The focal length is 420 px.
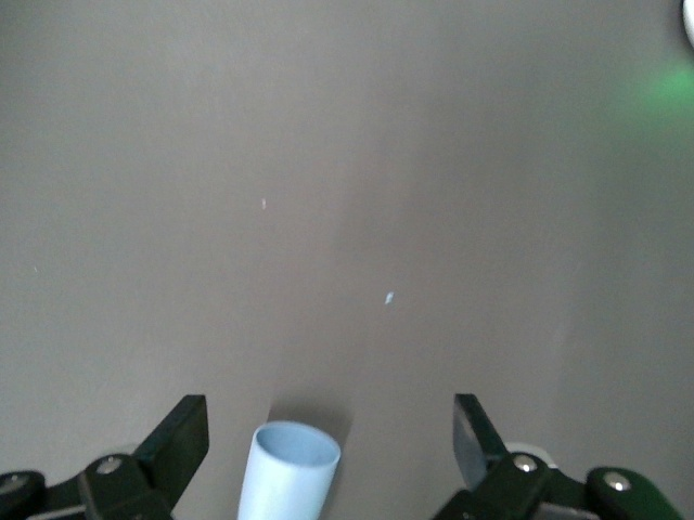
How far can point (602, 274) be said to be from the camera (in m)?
0.473

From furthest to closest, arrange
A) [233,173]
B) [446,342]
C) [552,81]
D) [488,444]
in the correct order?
[552,81] > [446,342] > [233,173] > [488,444]

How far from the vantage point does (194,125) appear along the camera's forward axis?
405 mm

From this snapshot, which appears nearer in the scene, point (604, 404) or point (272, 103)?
point (272, 103)

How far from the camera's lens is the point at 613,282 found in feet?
1.557

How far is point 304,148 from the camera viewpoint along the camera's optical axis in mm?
423

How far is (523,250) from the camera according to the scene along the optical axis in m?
0.458

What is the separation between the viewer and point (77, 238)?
0.381m

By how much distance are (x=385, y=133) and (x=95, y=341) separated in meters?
0.344

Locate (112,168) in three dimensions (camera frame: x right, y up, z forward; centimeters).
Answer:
(-22.3, 8.7, 39.0)

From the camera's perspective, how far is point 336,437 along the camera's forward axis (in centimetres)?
41.0

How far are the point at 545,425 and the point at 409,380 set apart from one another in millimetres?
162

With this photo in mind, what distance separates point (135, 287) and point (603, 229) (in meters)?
0.502

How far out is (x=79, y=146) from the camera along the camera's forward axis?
386 millimetres

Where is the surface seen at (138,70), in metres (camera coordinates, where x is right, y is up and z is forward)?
(-0.204, 0.183, 0.399)

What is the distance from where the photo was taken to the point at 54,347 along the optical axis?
372 millimetres

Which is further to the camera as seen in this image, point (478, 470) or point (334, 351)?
point (334, 351)

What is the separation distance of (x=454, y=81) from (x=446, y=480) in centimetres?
42.3

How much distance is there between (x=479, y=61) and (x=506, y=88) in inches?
1.69

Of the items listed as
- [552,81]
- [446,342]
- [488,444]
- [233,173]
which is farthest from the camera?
[552,81]

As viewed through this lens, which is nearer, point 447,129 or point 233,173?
point 233,173

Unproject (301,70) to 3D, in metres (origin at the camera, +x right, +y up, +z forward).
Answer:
(-0.049, 0.195, 0.428)

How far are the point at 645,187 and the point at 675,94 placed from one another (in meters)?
0.127
